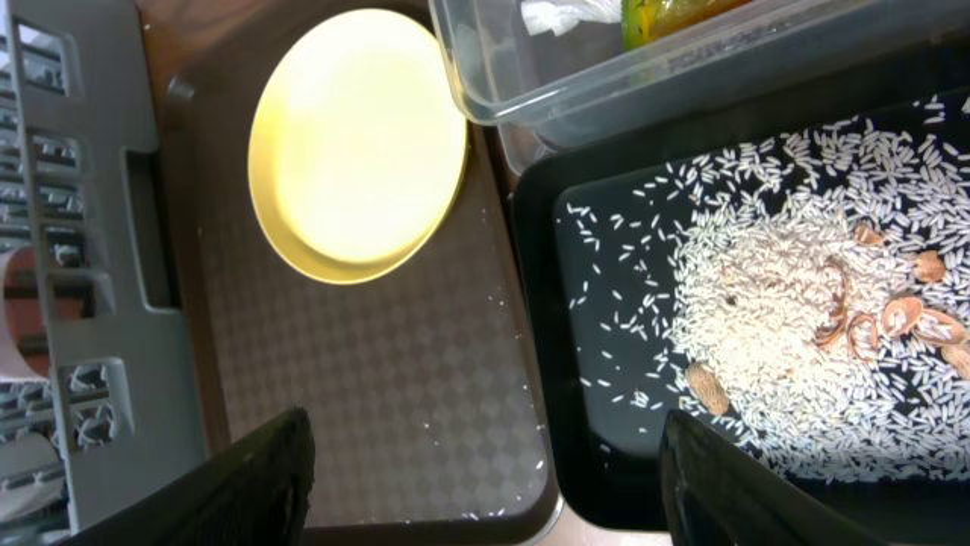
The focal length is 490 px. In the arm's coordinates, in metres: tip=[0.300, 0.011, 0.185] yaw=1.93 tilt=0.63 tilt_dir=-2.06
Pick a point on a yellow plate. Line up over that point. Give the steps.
Yellow plate: at (358, 137)
Where the gripper would land: (634, 346)
Gap right in the image ≈ -0.189 m
Gap up in the image ≈ 0.136 m
Image right, in the arm's axes = (cos(yaw), sin(yaw)) = (cos(1.93), sin(1.93)) = (-0.352, 0.936)
Image up, in the arm's axes = (-sin(yaw), cos(yaw)) = (-0.936, -0.352)
Move = gap right * image right + gap up * image up = -0.189 * (-0.352, 0.936) + 0.136 * (-0.936, -0.352) = (-0.061, -0.225) m
Target = tip + move = (0.300, 0.011) + (-0.061, -0.225) = (0.239, -0.214) m
Length of the move = sqrt((-0.061)^2 + (-0.225)^2) = 0.233 m
Lined up before moving (within 0.02 m)? 0.233 >= 0.02, so no
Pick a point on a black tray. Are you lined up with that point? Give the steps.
Black tray: at (911, 510)
Where the gripper would land: (634, 346)
Gap right in the image ≈ 0.117 m
Gap up in the image ≈ -0.065 m
Image right, in the arm's axes = (cos(yaw), sin(yaw)) = (cos(1.93), sin(1.93)) = (-0.352, 0.936)
Image up, in the arm's axes = (-sin(yaw), cos(yaw)) = (-0.936, -0.352)
Move = gap right * image right + gap up * image up = 0.117 * (-0.352, 0.936) + (-0.065) * (-0.936, -0.352) = (0.020, 0.132) m
Target = tip + move = (0.300, 0.011) + (0.020, 0.132) = (0.320, 0.143) m
Length of the move = sqrt(0.020^2 + 0.132^2) = 0.134 m
Lined up (within 0.02 m)? 0.134 >= 0.02, so no
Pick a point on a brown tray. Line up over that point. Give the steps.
Brown tray: at (399, 354)
Where the gripper would land: (634, 346)
Gap right in the image ≈ -0.155 m
Gap up in the image ≈ -0.015 m
Image right, in the arm's axes = (cos(yaw), sin(yaw)) = (cos(1.93), sin(1.93)) = (-0.352, 0.936)
Image up, in the arm's axes = (-sin(yaw), cos(yaw)) = (-0.936, -0.352)
Move = gap right * image right + gap up * image up = -0.155 * (-0.352, 0.936) + (-0.015) * (-0.936, -0.352) = (0.069, -0.140) m
Target = tip + move = (0.300, 0.011) + (0.069, -0.140) = (0.369, -0.129) m
Length of the move = sqrt(0.069^2 + (-0.140)^2) = 0.156 m
Lined up before moving (within 0.02 m)? 0.156 >= 0.02, so no
